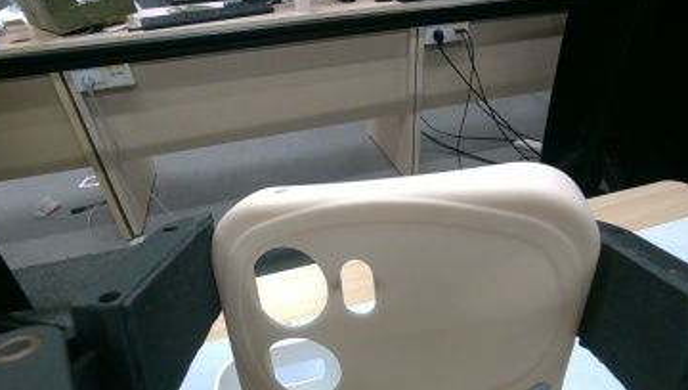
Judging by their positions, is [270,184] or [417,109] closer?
[417,109]

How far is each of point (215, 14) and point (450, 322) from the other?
1558 millimetres

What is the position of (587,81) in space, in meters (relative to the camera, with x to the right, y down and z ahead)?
(0.743, -0.347, 1.253)

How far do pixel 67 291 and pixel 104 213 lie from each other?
1.616ft

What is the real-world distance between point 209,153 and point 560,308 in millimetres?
2364

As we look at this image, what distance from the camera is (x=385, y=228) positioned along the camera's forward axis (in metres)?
0.079

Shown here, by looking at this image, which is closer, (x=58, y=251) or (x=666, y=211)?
(x=666, y=211)

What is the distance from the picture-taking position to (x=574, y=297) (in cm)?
8.0

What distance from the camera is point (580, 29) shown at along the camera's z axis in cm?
117.0

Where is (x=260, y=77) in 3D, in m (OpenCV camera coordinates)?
(-0.302, -0.427, 1.524)

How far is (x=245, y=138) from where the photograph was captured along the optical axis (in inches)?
65.03

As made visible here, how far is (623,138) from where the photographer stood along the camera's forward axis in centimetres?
130.7

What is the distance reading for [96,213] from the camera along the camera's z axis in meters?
1.869

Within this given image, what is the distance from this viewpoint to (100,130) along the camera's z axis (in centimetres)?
147.8

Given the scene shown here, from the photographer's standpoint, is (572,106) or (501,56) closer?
(572,106)

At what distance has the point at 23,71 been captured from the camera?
2.988ft

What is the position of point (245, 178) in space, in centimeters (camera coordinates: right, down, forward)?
(-48.0, -7.9, 204.1)

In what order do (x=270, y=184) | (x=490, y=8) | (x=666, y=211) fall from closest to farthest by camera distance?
(x=666, y=211) → (x=490, y=8) → (x=270, y=184)

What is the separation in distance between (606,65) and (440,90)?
2.043 feet

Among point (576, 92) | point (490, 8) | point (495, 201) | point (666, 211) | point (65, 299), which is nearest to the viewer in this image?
point (495, 201)

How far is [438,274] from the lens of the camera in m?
0.081

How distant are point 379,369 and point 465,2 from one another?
47.57 inches

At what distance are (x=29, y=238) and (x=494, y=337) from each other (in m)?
2.144
